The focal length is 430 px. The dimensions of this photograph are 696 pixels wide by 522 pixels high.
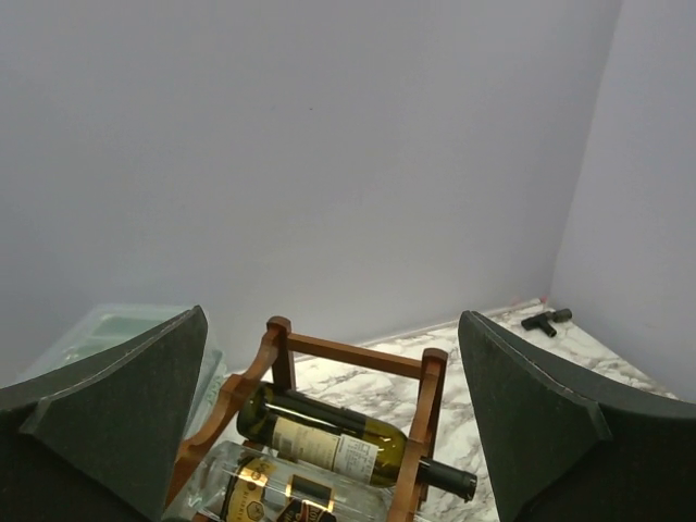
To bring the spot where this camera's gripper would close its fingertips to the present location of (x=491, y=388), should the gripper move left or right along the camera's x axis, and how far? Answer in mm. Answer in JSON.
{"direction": "right", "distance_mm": 45}

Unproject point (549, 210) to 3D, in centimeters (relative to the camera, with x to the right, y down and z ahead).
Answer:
(46.1, -13.0, 98.6)

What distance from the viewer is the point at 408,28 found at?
687 millimetres

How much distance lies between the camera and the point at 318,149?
724 mm

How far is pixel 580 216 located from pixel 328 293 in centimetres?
61.4

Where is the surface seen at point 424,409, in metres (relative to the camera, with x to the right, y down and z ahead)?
(0.078, 0.153, 0.455)

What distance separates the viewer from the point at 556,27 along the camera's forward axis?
78.2cm

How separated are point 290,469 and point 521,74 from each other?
2.547ft

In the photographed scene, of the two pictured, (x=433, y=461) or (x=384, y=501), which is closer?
(x=384, y=501)

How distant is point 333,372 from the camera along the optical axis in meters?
0.86

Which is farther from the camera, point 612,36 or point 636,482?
point 612,36

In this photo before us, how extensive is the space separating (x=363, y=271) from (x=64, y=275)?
521 millimetres

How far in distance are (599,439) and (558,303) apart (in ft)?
3.77

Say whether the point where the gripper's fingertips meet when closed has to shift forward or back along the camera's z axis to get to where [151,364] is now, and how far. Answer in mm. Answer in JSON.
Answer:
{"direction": "back", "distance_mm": 42}

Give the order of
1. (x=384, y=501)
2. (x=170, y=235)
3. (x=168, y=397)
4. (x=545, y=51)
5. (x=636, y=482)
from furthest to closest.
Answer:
(x=545, y=51), (x=170, y=235), (x=384, y=501), (x=168, y=397), (x=636, y=482)

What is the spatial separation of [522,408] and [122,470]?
9.1cm

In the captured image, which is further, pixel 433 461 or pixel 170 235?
pixel 170 235

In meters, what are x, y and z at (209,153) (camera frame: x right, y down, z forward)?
(-0.222, -0.176, 0.664)

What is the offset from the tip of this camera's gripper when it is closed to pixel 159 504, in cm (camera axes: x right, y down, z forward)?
(-4.4, 4.5, -3.7)

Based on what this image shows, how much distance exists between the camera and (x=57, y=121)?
0.57m

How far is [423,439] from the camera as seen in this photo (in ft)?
1.32

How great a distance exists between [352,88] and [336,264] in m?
0.32

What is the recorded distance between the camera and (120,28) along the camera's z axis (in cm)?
55.4

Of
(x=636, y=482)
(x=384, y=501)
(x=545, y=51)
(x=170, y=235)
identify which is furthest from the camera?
(x=545, y=51)

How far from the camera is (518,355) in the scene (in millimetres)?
101

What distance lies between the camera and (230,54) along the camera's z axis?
613 mm

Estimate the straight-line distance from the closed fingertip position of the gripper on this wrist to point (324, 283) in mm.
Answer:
703
